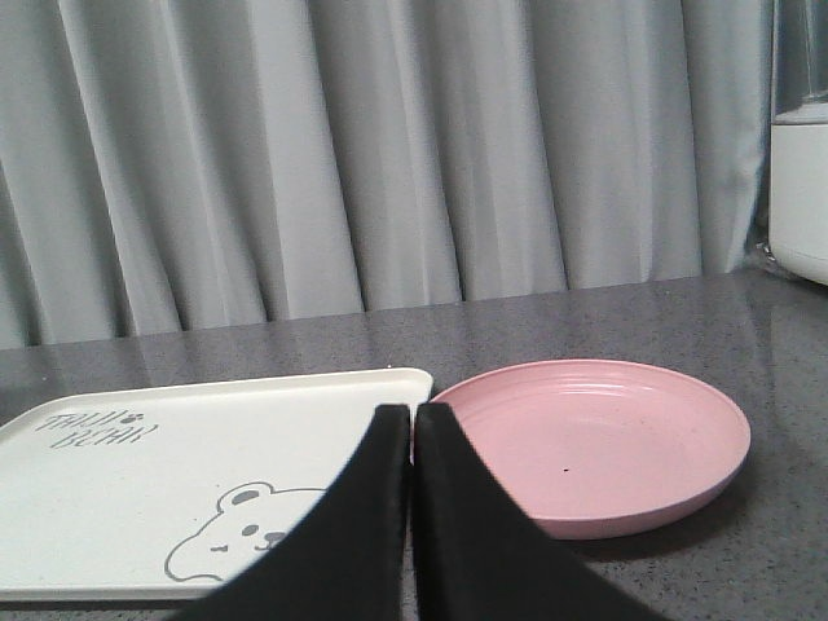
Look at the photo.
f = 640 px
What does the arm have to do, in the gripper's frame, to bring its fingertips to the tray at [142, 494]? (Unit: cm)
left by 17.6 / down by 21.0 / forward by 25.1
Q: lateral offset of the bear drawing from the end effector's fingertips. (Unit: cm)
left by 9.1
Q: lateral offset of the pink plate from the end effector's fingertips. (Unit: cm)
right by 12.0
